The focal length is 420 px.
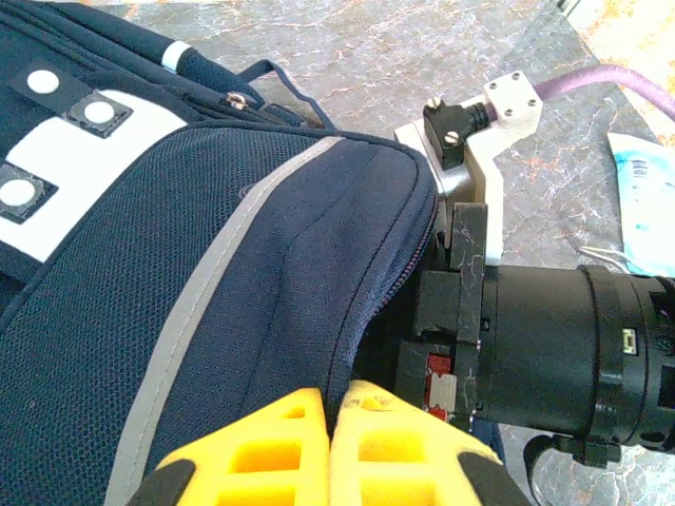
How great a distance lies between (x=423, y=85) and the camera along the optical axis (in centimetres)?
44.3

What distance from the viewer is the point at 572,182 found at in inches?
17.26

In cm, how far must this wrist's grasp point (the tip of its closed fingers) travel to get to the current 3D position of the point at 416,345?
3.7

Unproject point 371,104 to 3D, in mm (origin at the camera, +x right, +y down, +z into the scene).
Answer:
(39, -149, 414)

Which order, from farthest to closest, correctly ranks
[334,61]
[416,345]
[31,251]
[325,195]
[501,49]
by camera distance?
[501,49]
[334,61]
[31,251]
[325,195]
[416,345]

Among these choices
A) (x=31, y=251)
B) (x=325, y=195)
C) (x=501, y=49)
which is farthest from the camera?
(x=501, y=49)

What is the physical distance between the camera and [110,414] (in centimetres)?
14.1

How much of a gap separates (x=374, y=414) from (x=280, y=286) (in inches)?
2.54

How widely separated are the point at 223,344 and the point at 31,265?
11.4 cm

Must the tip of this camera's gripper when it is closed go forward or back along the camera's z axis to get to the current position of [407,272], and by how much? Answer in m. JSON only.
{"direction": "forward", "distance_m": 0.023}

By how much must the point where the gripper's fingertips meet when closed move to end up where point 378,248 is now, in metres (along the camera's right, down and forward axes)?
(0.011, -0.036, 0.018)

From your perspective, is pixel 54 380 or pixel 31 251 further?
pixel 31 251

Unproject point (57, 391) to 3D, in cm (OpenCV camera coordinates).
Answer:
(-9.9, 4.9, 14.8)

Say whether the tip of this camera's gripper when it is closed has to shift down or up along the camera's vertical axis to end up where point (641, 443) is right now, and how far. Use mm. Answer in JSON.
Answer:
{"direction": "down", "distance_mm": 22}

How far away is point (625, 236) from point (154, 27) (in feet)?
1.67

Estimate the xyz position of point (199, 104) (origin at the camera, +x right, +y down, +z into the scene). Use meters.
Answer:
(-0.085, -0.096, 0.264)

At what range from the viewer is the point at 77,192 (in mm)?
203

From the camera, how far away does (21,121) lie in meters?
0.22

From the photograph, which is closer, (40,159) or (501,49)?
(40,159)

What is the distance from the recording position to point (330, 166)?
15.7 cm

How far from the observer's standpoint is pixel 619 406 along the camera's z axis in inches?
4.76

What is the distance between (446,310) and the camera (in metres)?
0.12

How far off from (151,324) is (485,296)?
11.8 centimetres

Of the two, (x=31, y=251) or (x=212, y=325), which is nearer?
(x=212, y=325)

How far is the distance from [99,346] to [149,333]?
2.0 cm

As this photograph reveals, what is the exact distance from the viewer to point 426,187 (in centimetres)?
13.0

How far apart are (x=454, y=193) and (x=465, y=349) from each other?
7.1cm
